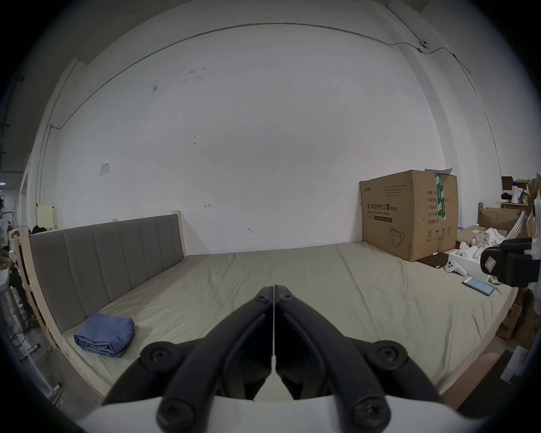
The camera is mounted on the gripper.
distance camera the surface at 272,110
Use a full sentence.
The camera's distance to the surface at 272,110 comes out to 1199 mm.

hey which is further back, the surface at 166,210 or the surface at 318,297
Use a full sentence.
Between the surface at 318,297 and the surface at 166,210, the one that lies farther from the camera is the surface at 166,210.

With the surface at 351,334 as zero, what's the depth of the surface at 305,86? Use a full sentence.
The distance from the camera to the surface at 305,86 exceeds that to the surface at 351,334 by 855 mm.

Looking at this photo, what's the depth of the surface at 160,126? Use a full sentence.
Measured from the camera, the surface at 160,126 is 1196 mm away.

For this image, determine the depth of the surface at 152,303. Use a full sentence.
The distance between the lens and the surface at 152,303 is 503 mm.

